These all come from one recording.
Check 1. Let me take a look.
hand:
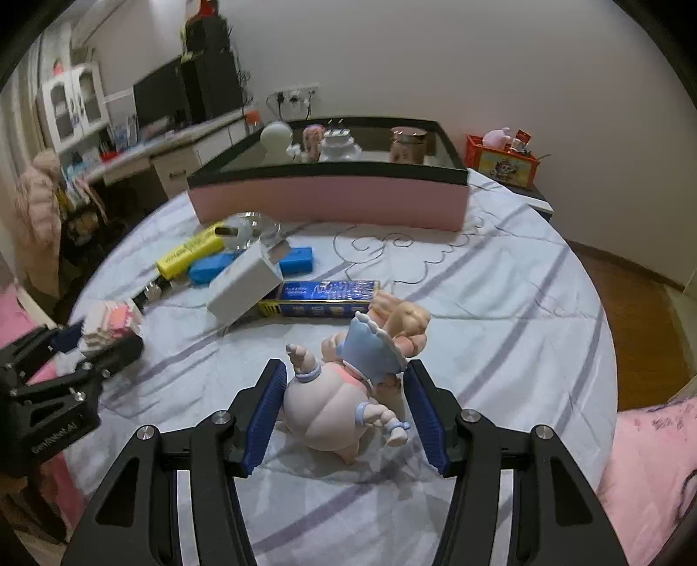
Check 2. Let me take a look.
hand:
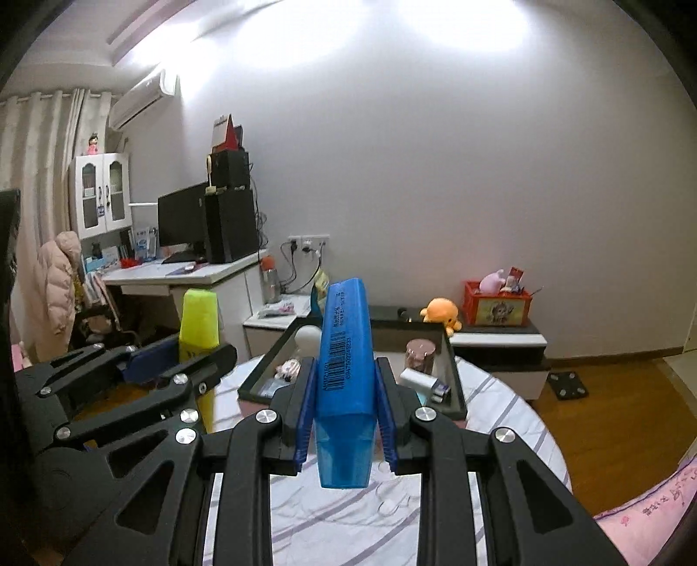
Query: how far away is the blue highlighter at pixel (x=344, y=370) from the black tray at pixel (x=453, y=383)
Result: About 27.8 centimeters apart.
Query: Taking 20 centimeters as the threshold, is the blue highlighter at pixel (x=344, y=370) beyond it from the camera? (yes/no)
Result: no
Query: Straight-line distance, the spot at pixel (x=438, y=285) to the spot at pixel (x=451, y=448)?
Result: Approximately 138.7 centimeters.
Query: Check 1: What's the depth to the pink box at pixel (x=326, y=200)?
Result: 22.5 centimeters, roughly.
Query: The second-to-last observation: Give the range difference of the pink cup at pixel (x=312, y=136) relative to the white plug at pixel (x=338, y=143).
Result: The pink cup at pixel (x=312, y=136) is 4.5 centimeters farther back.
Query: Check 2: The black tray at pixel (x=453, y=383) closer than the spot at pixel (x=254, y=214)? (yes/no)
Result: yes
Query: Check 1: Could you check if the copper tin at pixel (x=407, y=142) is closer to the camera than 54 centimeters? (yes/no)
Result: yes
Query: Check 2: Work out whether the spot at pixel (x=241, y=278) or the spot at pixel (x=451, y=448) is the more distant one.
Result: The spot at pixel (x=241, y=278).
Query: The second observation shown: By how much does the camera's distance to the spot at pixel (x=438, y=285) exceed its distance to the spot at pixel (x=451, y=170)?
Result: The spot at pixel (x=438, y=285) is farther by 21.6 centimeters.
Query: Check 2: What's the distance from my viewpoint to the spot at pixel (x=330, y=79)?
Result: About 109.2 centimeters from the camera.
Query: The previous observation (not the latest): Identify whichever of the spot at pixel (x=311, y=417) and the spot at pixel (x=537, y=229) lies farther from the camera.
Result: The spot at pixel (x=537, y=229).
